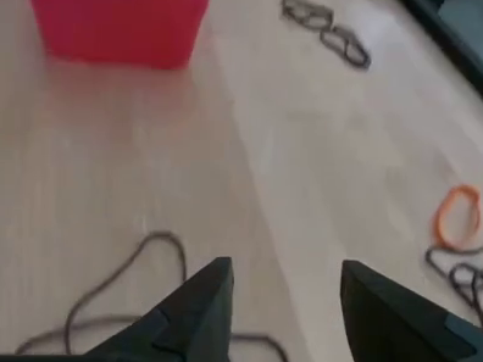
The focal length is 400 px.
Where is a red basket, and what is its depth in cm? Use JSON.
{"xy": [109, 22], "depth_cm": 27.9}
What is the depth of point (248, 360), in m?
0.197
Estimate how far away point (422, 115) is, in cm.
38.6
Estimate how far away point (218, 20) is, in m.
0.396
